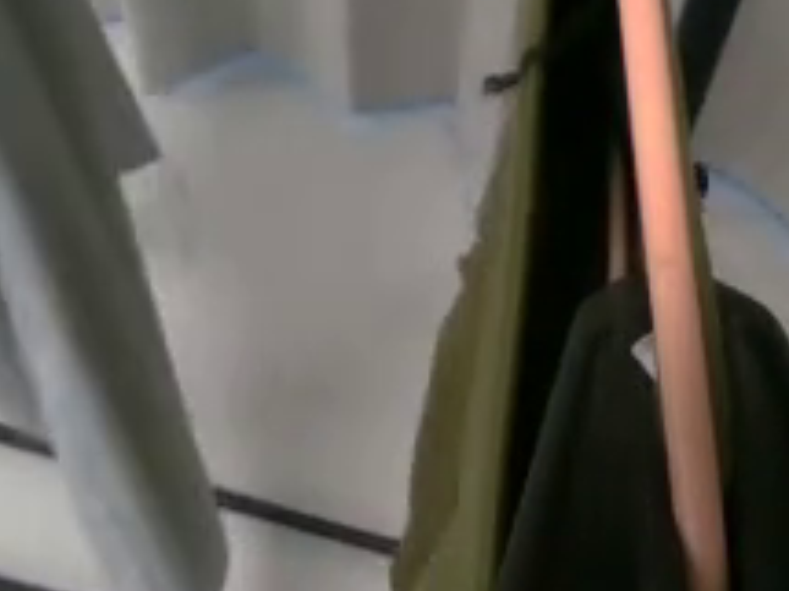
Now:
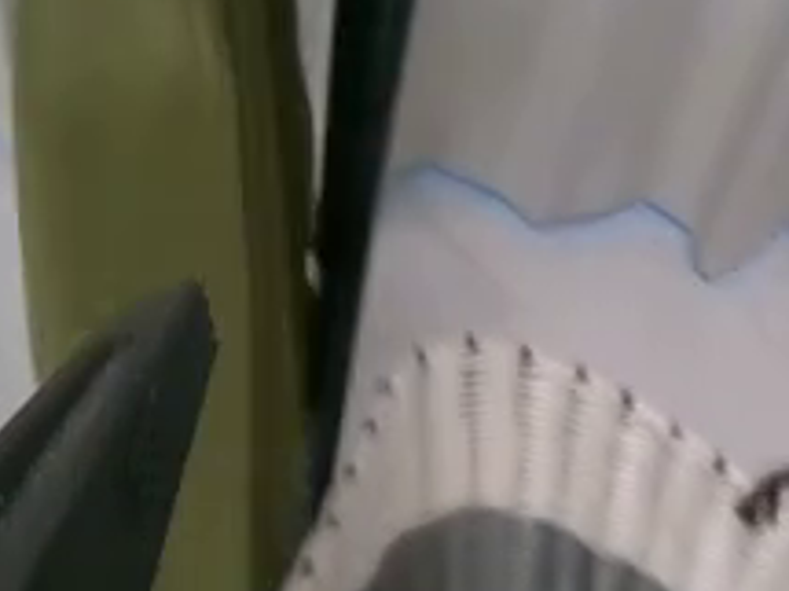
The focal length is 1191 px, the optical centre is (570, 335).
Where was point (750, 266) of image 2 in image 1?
out of view
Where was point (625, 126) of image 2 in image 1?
out of view
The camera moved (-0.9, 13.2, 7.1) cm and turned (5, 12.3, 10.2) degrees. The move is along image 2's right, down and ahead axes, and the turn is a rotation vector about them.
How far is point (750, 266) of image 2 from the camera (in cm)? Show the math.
In image 1: out of view, so can't triangulate
Estimated depth ≈ 152.1 cm
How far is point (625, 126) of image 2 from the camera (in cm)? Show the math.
In image 1: out of view, so can't triangulate
Estimated depth ≈ 137.1 cm
